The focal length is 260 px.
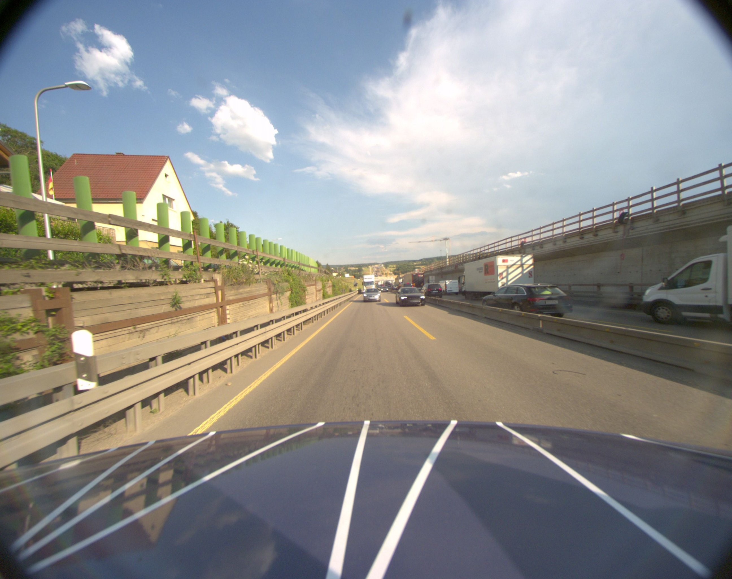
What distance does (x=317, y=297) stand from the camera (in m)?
18.1

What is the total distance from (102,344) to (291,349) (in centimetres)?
427

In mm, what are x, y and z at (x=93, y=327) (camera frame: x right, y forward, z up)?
(-3552, 3327, -451)

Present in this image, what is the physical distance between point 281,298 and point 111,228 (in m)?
6.02

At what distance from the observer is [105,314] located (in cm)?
349

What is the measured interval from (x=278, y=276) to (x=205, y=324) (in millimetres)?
5409

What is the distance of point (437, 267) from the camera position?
194 ft

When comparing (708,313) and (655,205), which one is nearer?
(708,313)

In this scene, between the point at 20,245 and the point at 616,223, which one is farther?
the point at 616,223

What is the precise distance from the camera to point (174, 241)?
16.5 ft

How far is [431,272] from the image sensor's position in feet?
215

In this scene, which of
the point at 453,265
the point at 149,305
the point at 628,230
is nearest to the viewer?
the point at 149,305

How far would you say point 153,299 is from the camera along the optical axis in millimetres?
4327

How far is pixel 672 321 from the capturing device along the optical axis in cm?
804

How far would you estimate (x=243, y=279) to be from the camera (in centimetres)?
736

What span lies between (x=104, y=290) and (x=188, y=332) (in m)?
1.56

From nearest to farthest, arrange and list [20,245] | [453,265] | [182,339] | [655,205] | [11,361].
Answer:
[11,361] → [20,245] → [182,339] → [655,205] → [453,265]

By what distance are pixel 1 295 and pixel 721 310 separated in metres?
13.9

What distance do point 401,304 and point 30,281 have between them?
60.9ft

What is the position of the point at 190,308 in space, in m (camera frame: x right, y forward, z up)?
(-3.49, 5.07, -0.31)

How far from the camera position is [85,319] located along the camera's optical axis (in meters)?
3.25

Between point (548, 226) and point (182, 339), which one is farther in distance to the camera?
point (548, 226)

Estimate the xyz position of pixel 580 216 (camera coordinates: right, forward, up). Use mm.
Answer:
(15072, 18154, 5307)
